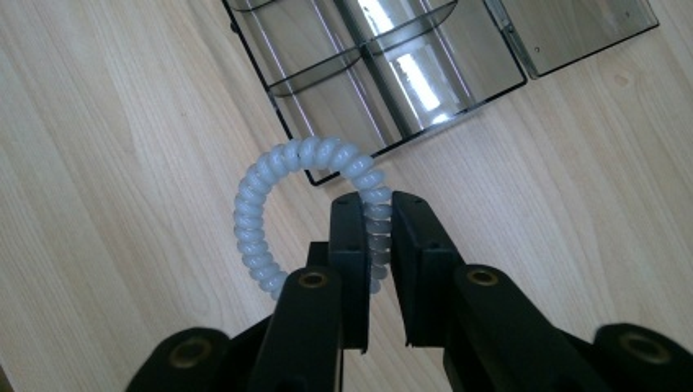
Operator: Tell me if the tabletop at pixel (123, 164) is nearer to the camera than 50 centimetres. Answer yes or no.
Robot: Yes.
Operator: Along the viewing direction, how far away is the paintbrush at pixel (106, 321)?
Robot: I can't tell, because I don't see any paintbrush.
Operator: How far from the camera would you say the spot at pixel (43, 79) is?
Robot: ~21.5 centimetres.
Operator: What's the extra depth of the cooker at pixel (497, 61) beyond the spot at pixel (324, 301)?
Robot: I don't see the cooker anywhere in the frame.
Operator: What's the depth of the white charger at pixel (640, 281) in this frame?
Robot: I don't see a white charger.
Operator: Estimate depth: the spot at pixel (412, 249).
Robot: ~7.7 centimetres.
